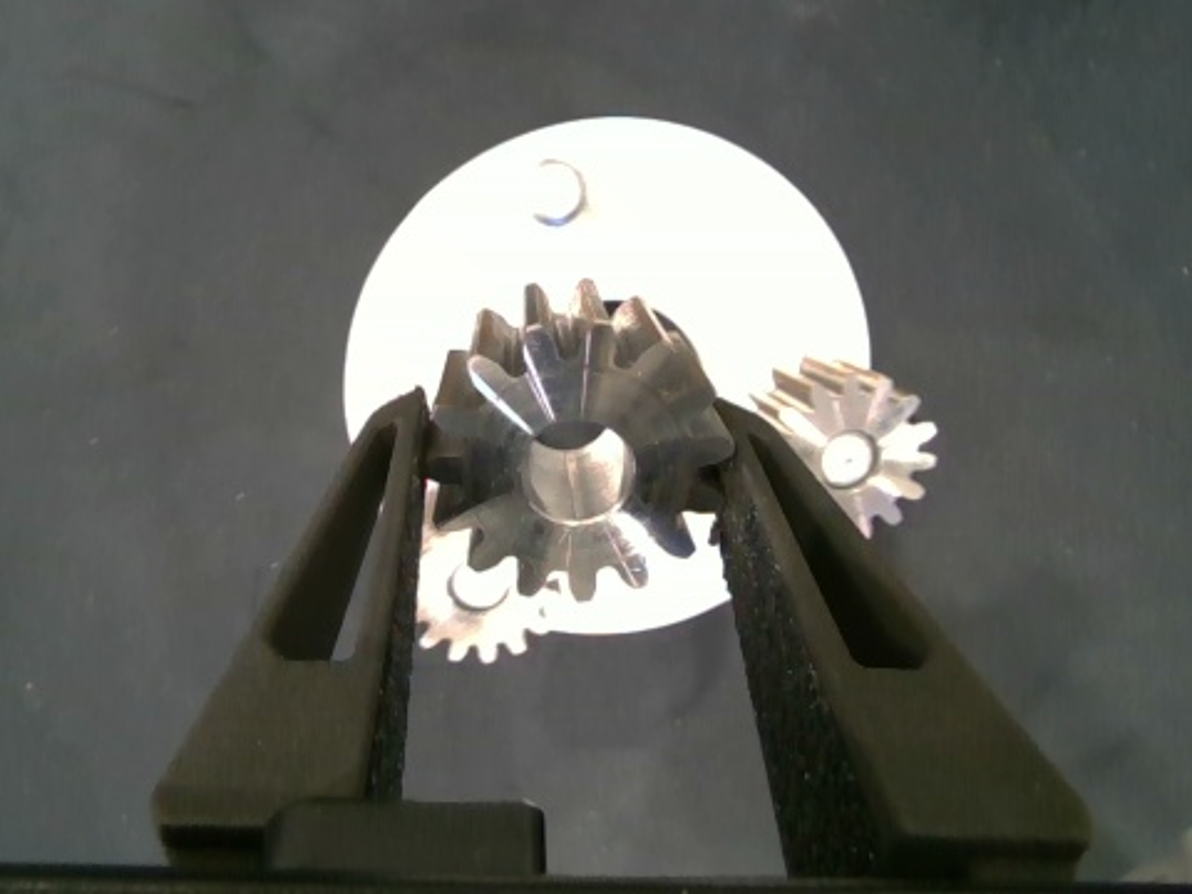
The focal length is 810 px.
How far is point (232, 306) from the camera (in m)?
0.208
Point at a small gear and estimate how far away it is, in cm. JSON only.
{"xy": [838, 408], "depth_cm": 18.8}
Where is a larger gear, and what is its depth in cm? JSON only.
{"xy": [574, 401], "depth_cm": 10.4}
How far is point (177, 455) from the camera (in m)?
0.217
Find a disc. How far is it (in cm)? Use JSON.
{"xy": [629, 202], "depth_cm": 20.1}
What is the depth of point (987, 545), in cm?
23.5
